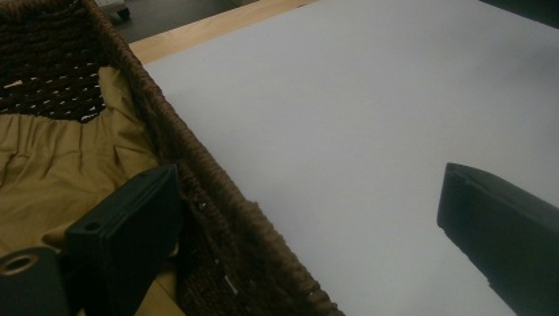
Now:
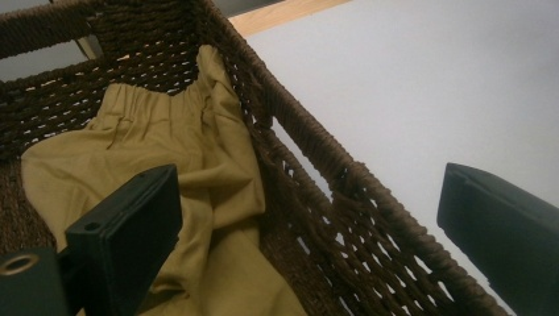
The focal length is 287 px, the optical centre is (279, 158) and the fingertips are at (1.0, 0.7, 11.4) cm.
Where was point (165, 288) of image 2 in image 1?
out of view
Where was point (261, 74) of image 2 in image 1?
[152, 100]
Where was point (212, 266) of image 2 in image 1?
out of view
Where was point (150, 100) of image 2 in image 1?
[55, 130]
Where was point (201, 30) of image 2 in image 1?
[105, 50]
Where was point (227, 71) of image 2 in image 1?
[131, 95]
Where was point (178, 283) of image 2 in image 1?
out of view
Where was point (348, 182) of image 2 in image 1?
[239, 226]
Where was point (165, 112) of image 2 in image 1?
[74, 143]
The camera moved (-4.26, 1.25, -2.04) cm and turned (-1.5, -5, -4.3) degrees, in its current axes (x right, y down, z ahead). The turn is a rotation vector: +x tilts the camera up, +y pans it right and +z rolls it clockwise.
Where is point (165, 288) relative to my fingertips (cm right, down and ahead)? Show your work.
Match in image 1: out of view, so can't triangulate
Estimated depth ~ 16.1 cm
Right of the camera ~ -6.5 cm
Down from the camera ~ 7.4 cm
Offset = (right, down, depth) - fingertips = (-6.5, 7.4, 16.1) - (1.0, 0.7, 11.4) = (-7.5, 6.7, 4.7) cm
Between the fingers? no
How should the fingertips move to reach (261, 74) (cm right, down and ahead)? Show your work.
Match in image 1: (152, 100)
Lens distortion: small
Corrected for the turn = (152, 100) rotated by (1.5, 5, 4.3) degrees = (185, 86)
Parallax in x = 185 - 261 = -76 px
Pixels from centre = 185 - 279 = -94 px
Depth = (focal length * move right - pixels from centre * move ahead) / parallax = (287 * (-4.26) - (-94) * (-2.04)) / (-76) = (-1222.62 - 191.76) / (-76) = -1414.38 / (-76) = 18.6 cm
Right of the camera = (x - centre x) * depth / focal length = (261 - 279) * 18.6 / 287 = -1.2 cm
Down from the camera = (y - centre y) * depth / focal length = (74 - 158) * 18.6 / 287 = -5.4 cm
Offset = (right, down, depth) - fingertips = (-1.2, -5.4, 18.6) - (1.0, 0.7, 11.4) = (-2.2, -6.1, 7.2) cm
Between the fingers? no
